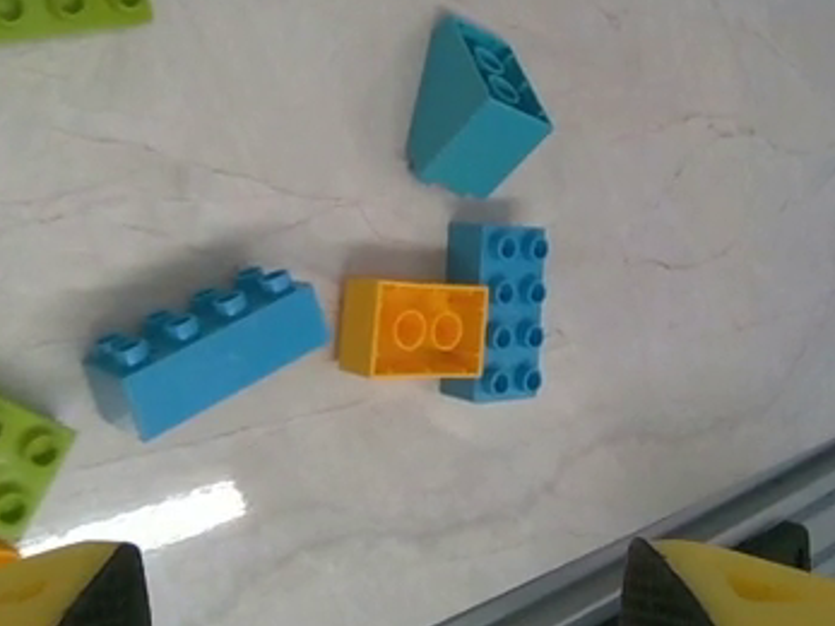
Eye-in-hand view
If the camera image were flipped horizontally, on which side of the orange brick located at [415, 331] would the blue brick located at [205, 352] appear, left or right? right
If I want to set a napkin beside the blue brick located at [205, 352] on the side facing the orange brick located at [415, 331], which side of the blue brick located at [205, 352] is that in the image, left or right? right
